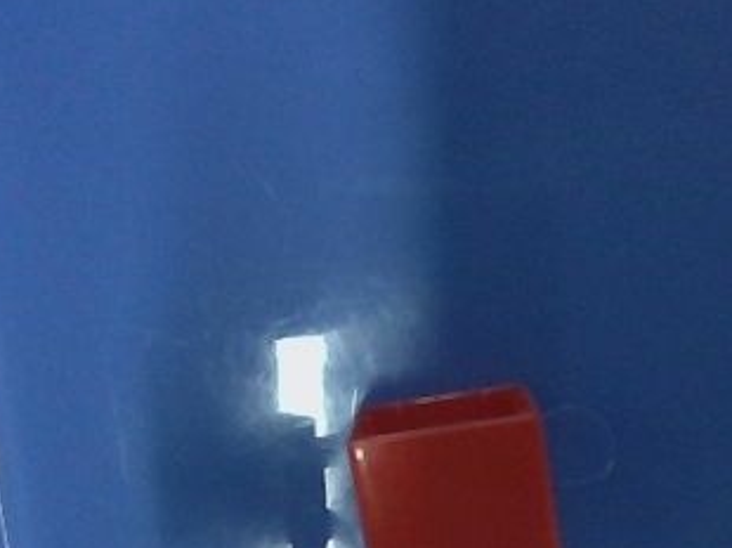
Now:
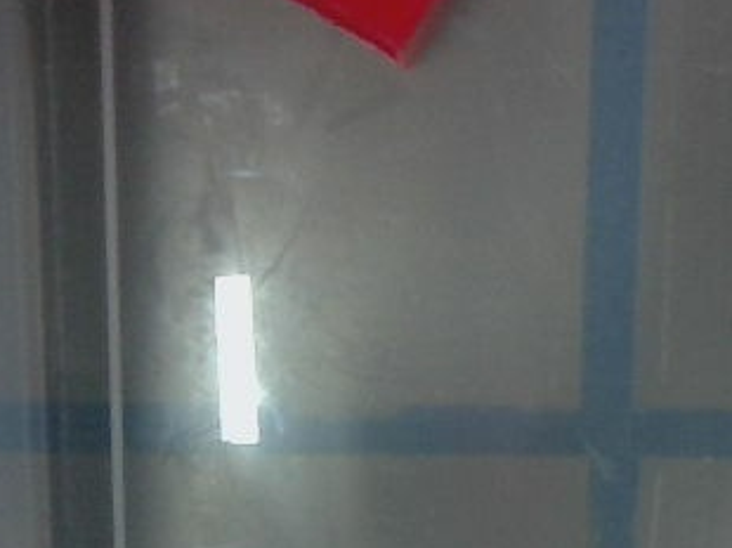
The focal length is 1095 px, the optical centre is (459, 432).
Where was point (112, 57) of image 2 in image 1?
out of view
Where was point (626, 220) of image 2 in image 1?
out of view
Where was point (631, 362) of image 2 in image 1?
out of view
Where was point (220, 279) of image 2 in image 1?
out of view
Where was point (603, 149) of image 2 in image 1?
out of view
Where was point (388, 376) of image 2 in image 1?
out of view
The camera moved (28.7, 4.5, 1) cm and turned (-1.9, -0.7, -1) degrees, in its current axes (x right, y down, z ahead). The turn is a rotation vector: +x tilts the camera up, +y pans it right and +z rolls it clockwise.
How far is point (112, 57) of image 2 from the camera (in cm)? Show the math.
Match in image 1: out of view, so can't triangulate
Depth by eye ≈ 19.3 cm
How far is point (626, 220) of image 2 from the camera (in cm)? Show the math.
Match in image 1: out of view, so can't triangulate
Depth by eye ≈ 20.2 cm
